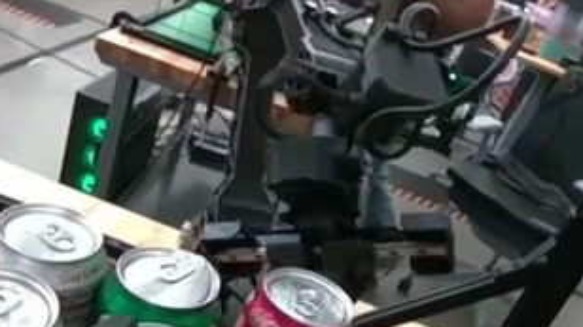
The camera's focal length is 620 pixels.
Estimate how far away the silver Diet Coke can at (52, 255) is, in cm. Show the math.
Real size ≈ 6.5 cm
Endpoints: (2, 214), (97, 292)
Apparent size = √((97 − 2)² + (292 − 214)²) = 123 px
Depth = focal length × real size / apparent size = 620 × 6.5 / 123 = 32.8 cm
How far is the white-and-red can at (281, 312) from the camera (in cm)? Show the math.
Real size ≈ 6.5 cm
Endpoints: (238, 315), (352, 309)
Apparent size = √((352 − 238)² + (315 − 309)²) = 114 px
Depth = focal length × real size / apparent size = 620 × 6.5 / 114 = 35.4 cm
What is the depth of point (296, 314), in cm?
33.2
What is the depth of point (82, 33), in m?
4.47
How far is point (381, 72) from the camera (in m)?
0.43
